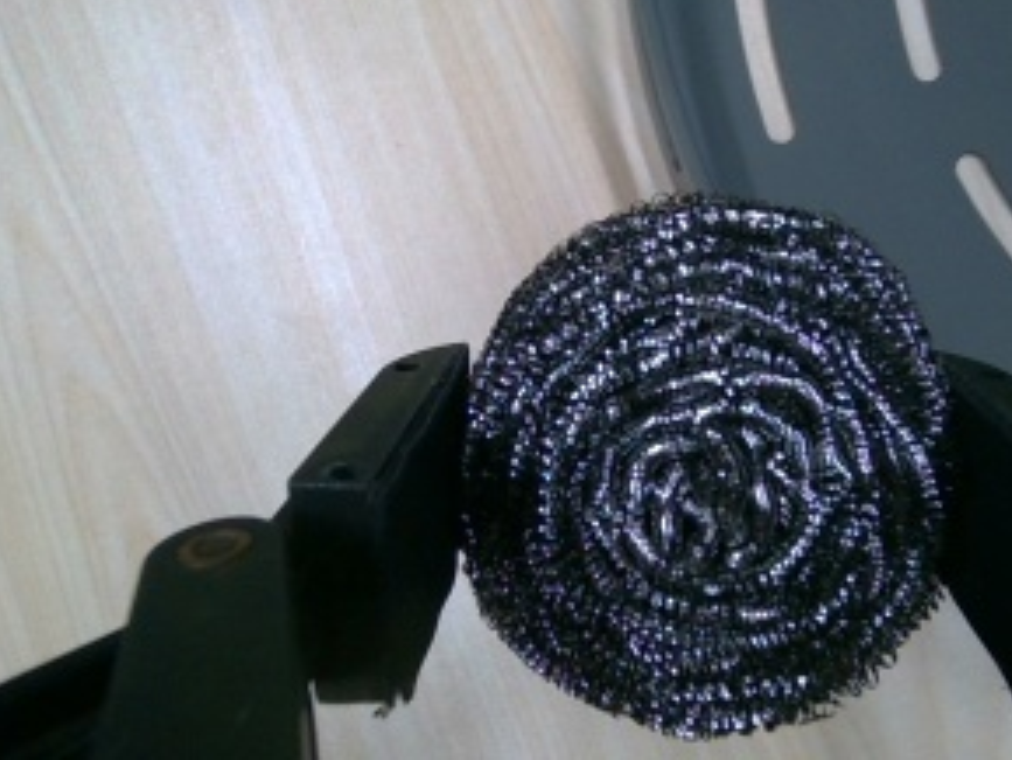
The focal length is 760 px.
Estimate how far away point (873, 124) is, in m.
0.19
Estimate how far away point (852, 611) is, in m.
0.07
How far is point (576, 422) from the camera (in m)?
0.07
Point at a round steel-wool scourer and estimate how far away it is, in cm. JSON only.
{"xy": [709, 401], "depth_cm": 7.0}
